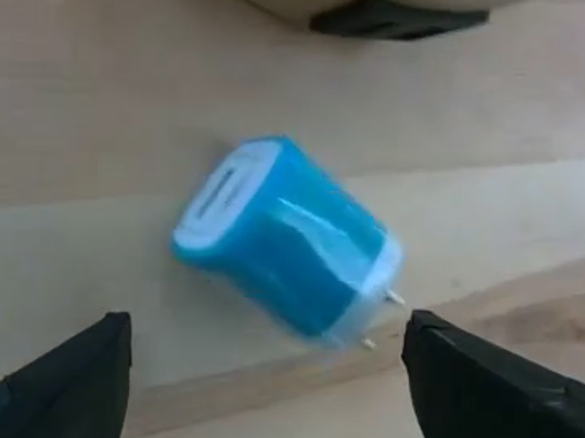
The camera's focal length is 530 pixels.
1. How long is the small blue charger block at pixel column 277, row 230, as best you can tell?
approximately 0.042m
